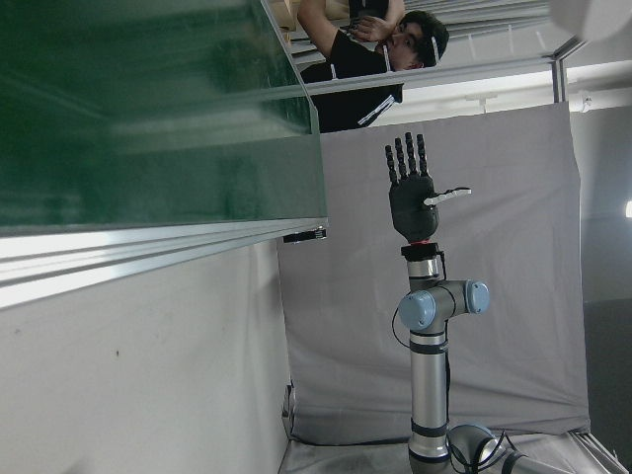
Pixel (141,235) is 0.204 m above the table.
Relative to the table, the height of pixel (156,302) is 0.000 m.
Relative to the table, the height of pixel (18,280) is 0.204 m.
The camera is 0.297 m above the table.
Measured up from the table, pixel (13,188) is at 0.204 m.
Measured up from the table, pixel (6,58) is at 0.204 m.
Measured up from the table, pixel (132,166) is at 0.204 m.
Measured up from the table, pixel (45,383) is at 0.000 m.
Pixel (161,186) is 0.203 m above the table.
